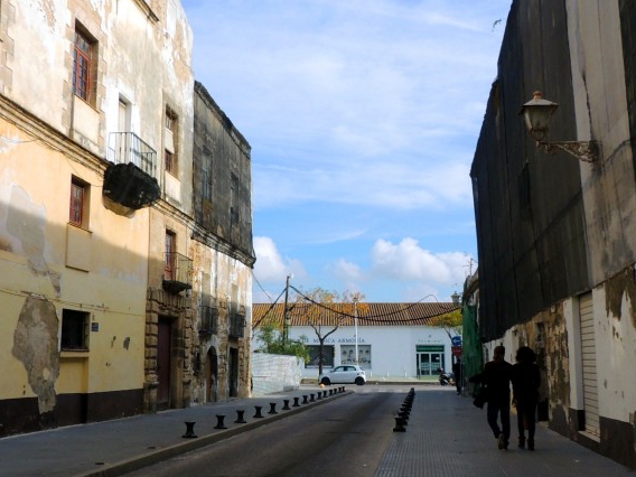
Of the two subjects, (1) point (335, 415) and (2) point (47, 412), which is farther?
(1) point (335, 415)

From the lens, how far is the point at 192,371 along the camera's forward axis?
2523cm

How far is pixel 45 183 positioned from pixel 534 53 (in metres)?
10.2

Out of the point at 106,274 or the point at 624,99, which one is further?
the point at 106,274

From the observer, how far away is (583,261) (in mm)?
13295

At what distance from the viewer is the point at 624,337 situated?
1085cm

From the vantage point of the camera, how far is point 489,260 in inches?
1177

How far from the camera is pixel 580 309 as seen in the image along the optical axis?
47.1 ft

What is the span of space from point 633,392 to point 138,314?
13378mm

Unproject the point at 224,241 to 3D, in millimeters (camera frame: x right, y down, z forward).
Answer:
(-3454, 106, 29794)

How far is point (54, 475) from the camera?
31.9ft

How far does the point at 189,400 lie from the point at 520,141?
41.0ft

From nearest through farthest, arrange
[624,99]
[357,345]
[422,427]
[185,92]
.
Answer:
[624,99], [422,427], [185,92], [357,345]

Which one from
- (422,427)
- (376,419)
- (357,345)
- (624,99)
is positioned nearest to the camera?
(624,99)

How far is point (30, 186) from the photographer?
15433 millimetres

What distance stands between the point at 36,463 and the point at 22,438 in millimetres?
3663

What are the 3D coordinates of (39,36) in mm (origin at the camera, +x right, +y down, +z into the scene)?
(-5516, -4004, 15878)

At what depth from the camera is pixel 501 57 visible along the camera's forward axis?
75.0 feet

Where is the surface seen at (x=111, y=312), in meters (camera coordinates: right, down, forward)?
(-4.90, 1.77, 19.05)

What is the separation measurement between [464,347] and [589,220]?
29.5 metres

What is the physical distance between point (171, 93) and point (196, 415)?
9769 mm

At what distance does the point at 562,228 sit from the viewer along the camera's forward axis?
49.6 feet

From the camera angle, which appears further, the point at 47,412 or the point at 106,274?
the point at 106,274
